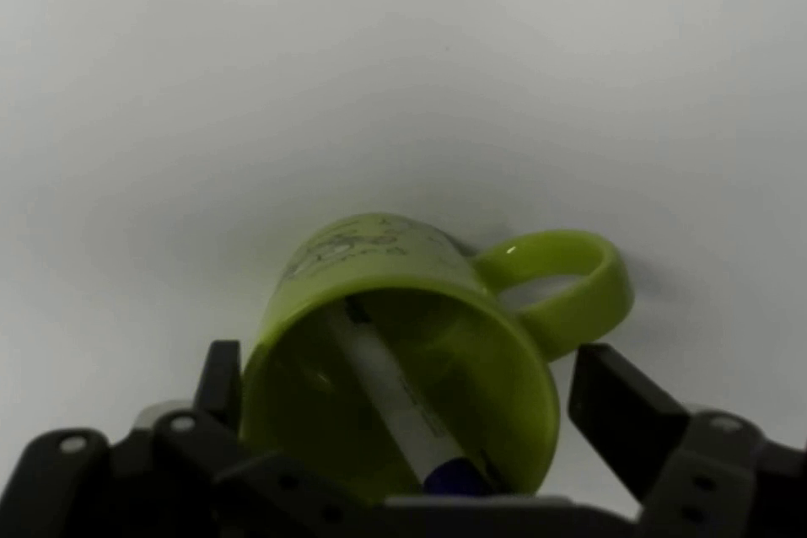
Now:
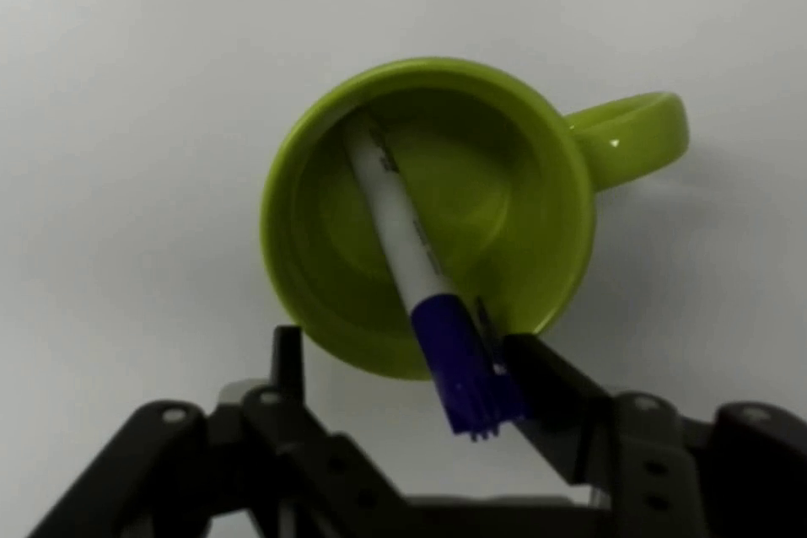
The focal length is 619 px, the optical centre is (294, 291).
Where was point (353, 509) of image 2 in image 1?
on the gripper
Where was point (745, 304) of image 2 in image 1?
hidden
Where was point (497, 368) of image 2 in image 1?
moved
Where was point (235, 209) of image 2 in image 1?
[175, 319]
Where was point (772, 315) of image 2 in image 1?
hidden
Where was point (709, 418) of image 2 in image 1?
on the gripper
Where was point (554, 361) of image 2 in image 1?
on the gripper
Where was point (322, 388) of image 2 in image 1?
hidden
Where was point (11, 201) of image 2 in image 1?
out of view
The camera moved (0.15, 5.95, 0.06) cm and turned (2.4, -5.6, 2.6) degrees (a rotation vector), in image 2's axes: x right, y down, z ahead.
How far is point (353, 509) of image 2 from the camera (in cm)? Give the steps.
Same point in image 1: it moves with the camera, so can't triangulate
Depth by eye ≈ 8.6 cm
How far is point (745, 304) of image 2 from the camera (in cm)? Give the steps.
Same point in image 1: hidden, so can't triangulate
Depth by eye ≈ 23.9 cm
